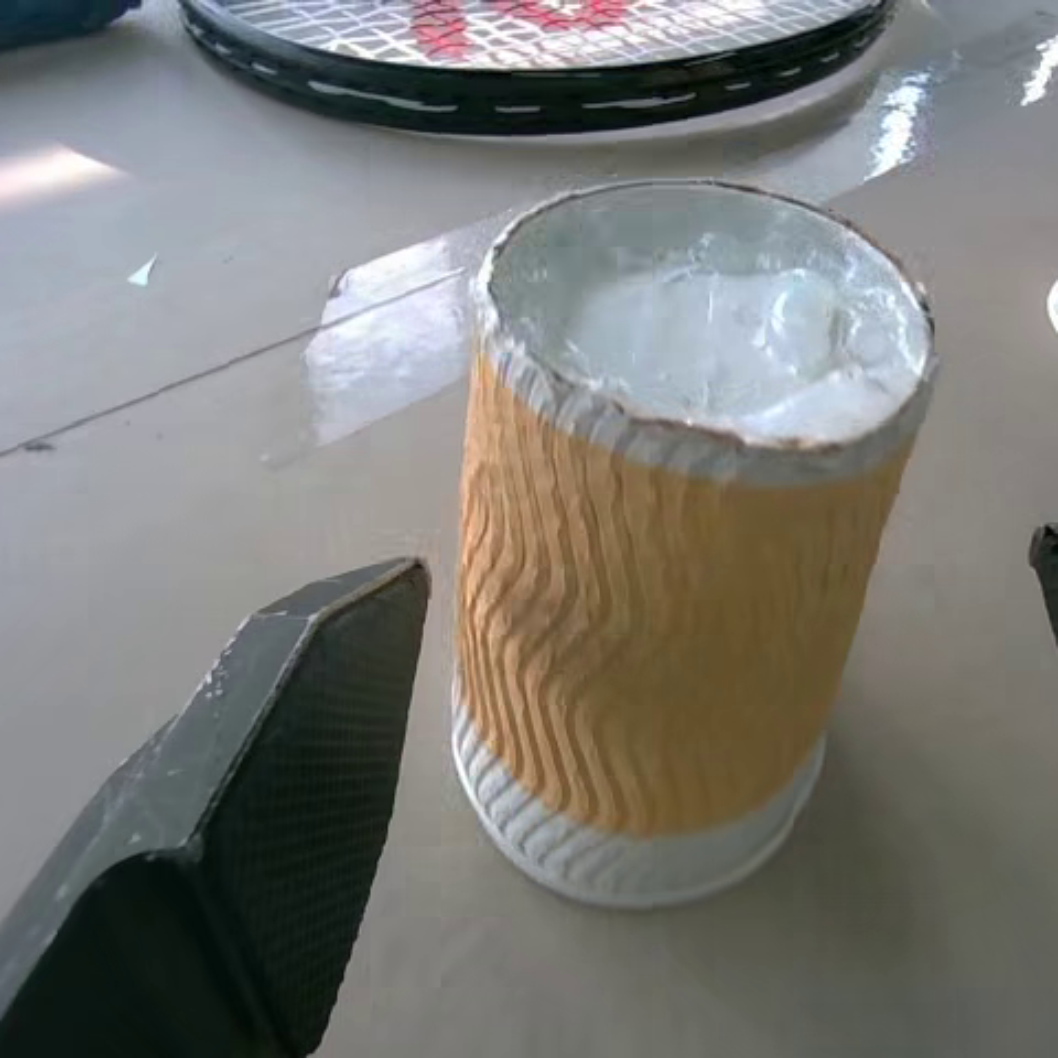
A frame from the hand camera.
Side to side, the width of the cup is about 5.2 cm.
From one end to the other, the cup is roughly 10.0 cm.
